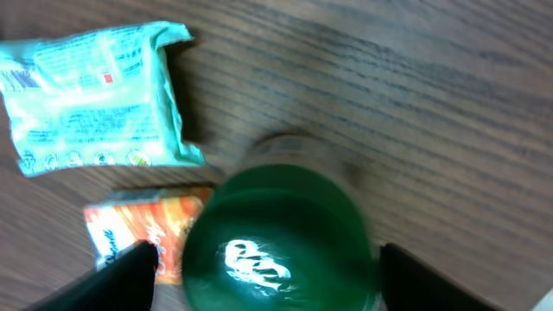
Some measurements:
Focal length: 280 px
Are the fingers to the right of the mint-green packet? Yes or no?
Answer:
yes
To reach the mint-green packet, which way would the green-lidded jar need to slide across the image, right or left?
Answer:
left
In the displayed image, does the mint-green packet lie down or up relative to the green-lidded jar?
Answer:
up
So to get the mint-green packet to the green-lidded jar, are we moving it closer to the camera or farther from the camera?
Answer:
closer
